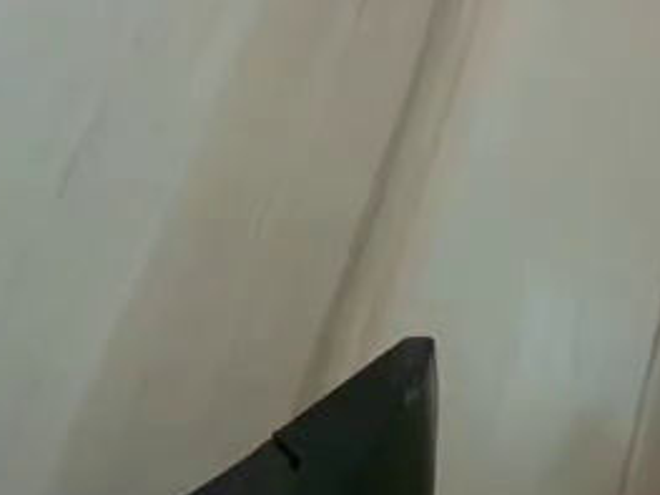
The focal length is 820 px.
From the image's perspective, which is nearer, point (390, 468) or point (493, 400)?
point (390, 468)

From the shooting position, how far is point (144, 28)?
5.87 inches

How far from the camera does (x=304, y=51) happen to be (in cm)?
14.9

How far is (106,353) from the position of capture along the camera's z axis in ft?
0.438

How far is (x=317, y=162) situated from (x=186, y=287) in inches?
1.16

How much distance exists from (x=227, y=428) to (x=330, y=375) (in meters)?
0.017

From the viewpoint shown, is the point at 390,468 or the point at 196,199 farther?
the point at 196,199

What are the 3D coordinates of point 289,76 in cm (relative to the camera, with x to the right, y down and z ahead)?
(-0.6, -3.0, 14.7)

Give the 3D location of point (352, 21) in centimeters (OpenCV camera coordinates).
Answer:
(0.4, -4.1, 15.1)

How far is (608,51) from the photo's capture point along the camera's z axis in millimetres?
148

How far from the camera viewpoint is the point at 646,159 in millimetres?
143

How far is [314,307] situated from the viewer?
13.6 cm

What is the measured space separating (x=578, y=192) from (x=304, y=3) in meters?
0.060

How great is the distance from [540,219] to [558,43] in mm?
36

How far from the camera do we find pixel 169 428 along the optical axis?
0.130 metres

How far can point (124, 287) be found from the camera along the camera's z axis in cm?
13.7

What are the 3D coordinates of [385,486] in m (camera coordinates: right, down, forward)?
(0.005, 0.021, 0.074)

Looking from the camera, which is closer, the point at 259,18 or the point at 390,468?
the point at 390,468

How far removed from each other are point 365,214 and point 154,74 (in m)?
0.043

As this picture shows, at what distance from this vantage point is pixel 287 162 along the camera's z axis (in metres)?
0.143
